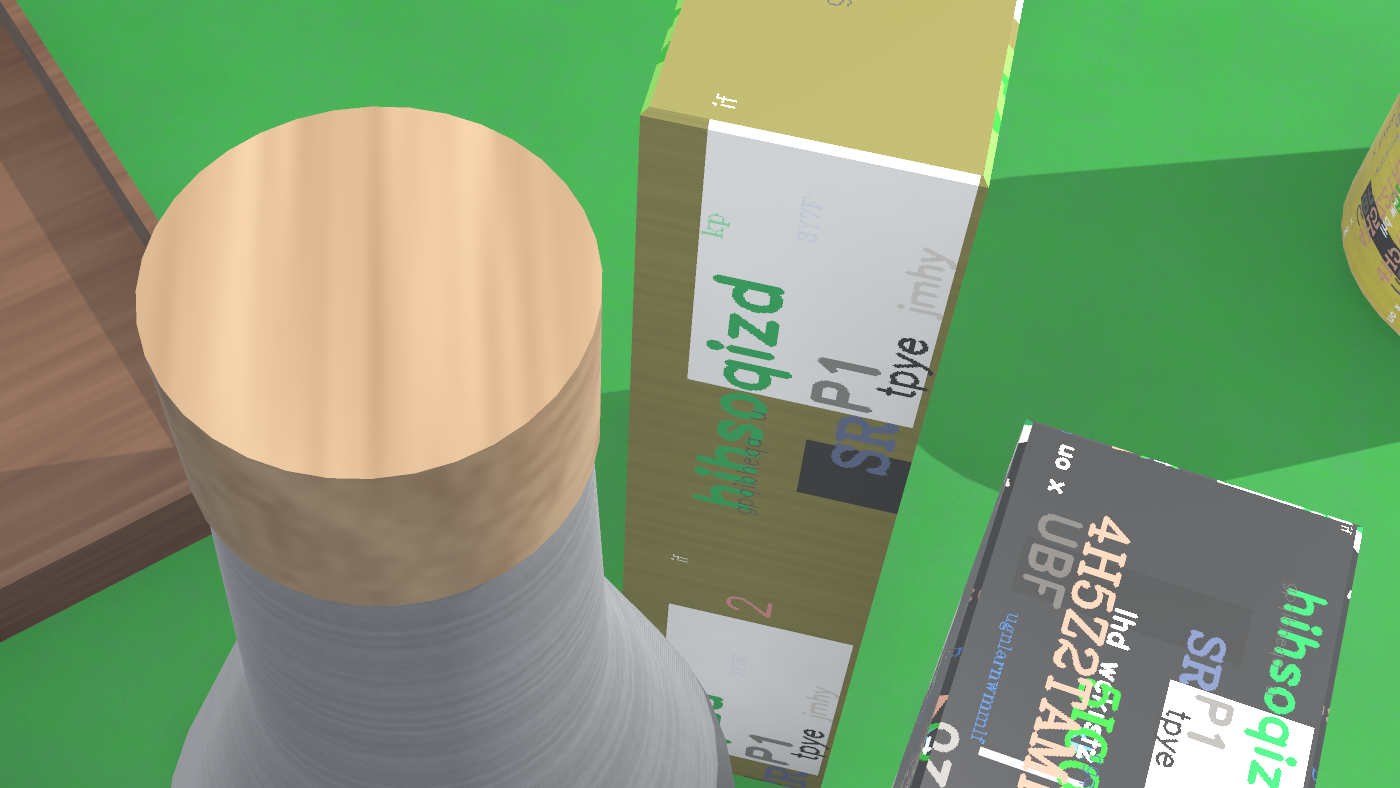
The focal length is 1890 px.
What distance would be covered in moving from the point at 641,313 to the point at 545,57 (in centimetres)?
22.3

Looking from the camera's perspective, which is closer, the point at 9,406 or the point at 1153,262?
the point at 9,406

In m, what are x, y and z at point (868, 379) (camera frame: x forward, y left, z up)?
(0.236, -0.021, 0.002)

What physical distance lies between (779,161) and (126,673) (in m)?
0.20

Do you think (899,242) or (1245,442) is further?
(1245,442)

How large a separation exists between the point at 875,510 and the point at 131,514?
16.0 centimetres

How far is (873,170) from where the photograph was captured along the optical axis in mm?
204

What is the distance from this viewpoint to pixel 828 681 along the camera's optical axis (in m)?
0.31

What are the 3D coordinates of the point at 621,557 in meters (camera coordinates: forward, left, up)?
(0.374, 0.016, -0.032)

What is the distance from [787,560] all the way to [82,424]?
172 millimetres

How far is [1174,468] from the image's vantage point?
200mm

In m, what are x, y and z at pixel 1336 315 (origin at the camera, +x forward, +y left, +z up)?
(0.416, -0.140, 0.017)

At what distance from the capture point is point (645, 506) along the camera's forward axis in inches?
10.82

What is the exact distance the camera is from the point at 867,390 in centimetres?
23.8

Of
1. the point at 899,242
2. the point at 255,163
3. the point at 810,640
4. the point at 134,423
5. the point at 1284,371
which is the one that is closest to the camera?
the point at 255,163

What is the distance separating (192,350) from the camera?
4.69 inches

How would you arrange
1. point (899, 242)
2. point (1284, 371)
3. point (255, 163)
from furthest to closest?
point (1284, 371)
point (899, 242)
point (255, 163)

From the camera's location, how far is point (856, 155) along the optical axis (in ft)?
0.67

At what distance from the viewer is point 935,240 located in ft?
0.69

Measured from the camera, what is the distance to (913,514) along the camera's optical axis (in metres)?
0.38

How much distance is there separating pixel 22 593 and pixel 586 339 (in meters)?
0.26

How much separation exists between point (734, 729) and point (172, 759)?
0.341ft
